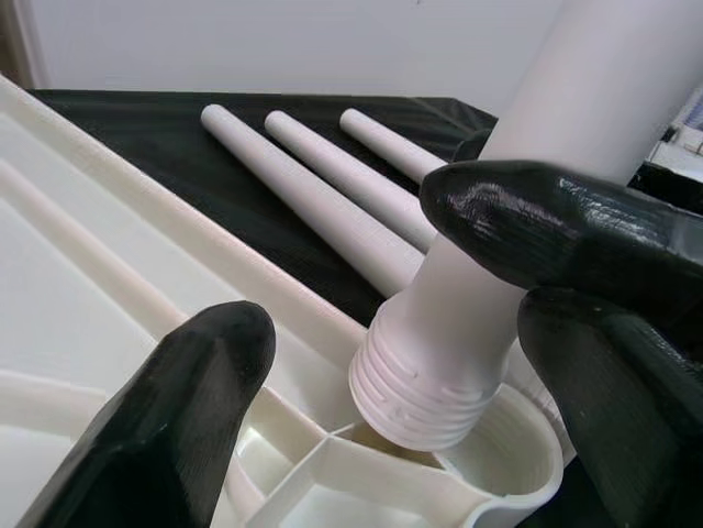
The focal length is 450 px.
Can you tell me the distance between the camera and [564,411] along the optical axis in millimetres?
83

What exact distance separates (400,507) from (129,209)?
0.597 ft

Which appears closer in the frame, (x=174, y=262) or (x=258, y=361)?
(x=258, y=361)

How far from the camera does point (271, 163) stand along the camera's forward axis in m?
0.312

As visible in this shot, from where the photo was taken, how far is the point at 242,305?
99 mm

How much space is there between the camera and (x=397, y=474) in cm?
12.9

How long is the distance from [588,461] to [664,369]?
23 mm

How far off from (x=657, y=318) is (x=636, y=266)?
12mm

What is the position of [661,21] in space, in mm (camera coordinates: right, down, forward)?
(58, -46, 85)

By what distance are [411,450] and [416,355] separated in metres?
0.031

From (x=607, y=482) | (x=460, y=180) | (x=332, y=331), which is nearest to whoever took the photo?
(x=607, y=482)

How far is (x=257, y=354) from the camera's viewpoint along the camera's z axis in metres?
0.095

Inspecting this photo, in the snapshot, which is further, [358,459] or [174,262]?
[174,262]

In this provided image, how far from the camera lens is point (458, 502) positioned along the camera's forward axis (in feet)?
0.404

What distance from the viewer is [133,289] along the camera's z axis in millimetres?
172

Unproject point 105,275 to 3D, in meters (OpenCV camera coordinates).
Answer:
(-0.100, 0.006, 0.178)

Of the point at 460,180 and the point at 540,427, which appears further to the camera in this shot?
the point at 540,427

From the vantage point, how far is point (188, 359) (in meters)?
0.069

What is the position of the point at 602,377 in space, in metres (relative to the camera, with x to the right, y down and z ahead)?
(0.040, 0.019, 0.071)

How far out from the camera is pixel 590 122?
0.303 feet

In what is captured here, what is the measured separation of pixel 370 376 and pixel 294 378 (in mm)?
39

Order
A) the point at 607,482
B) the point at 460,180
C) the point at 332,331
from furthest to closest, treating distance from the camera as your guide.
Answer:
the point at 332,331, the point at 460,180, the point at 607,482

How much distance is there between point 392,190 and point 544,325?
0.723 feet
